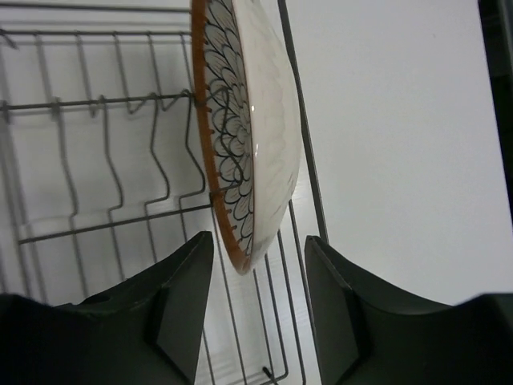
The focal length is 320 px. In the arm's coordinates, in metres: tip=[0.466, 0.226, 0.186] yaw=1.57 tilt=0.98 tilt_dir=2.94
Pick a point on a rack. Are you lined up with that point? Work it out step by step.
Rack: pixel (173, 200)
Going straight down, the gripper lands at: (248, 240)
Gap right in the picture ≈ -0.035 m
Gap up in the picture ≈ 0.035 m
Picture right, in the arm's axes = (cos(yaw), sin(yaw)) = (cos(1.57), sin(1.57)) = (0.001, 1.000)
Picture up, in the arm's axes = (-sin(yaw), cos(yaw)) = (-1.000, 0.001)
Move = gap right · picture right + gap up · picture up = -0.035 · (0.001, 1.000) + 0.035 · (-1.000, 0.001) = (-0.035, -0.035) m
Target = tip + move = (0.466, 0.226) + (-0.035, -0.035) = (0.431, 0.191) m
Length of the move = √((-0.035)² + (-0.035)²) = 0.049 m
Lined up (within 0.02 m)? 0.049 ≥ 0.02, so no
